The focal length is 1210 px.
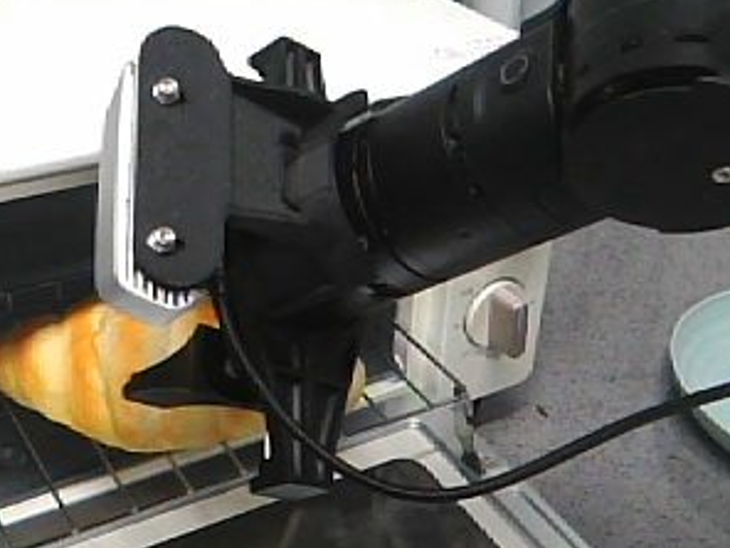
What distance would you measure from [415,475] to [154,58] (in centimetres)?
28.3

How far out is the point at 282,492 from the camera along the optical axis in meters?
0.379

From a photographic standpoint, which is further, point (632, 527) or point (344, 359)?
point (632, 527)

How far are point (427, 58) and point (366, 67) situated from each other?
30 mm

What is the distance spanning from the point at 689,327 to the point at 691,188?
1.326 ft

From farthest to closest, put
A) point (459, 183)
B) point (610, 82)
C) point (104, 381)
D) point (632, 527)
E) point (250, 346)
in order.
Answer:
point (632, 527) → point (104, 381) → point (250, 346) → point (459, 183) → point (610, 82)

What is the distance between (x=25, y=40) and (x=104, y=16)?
0.046m

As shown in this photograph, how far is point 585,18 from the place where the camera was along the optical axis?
30.0 centimetres

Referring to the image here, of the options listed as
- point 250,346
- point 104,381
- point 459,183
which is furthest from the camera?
point 104,381

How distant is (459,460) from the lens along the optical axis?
1.815ft

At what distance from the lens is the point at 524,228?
32.7cm

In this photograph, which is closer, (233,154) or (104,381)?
(233,154)

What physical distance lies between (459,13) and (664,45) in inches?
12.28

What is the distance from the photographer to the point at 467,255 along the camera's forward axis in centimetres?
34.2

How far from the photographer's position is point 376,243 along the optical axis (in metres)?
0.346

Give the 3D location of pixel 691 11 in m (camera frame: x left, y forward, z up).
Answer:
(-0.075, 0.280, 0.061)

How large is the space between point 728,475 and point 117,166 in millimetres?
404

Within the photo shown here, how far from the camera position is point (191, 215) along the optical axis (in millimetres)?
315

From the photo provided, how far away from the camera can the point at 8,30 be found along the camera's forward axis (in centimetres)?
52.2

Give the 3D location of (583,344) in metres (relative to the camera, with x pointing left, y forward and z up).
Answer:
(-0.126, 0.703, -0.041)

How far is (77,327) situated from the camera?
482 millimetres

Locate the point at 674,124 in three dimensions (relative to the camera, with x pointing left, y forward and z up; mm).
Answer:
(-71, 279, 34)

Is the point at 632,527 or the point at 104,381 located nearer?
the point at 104,381
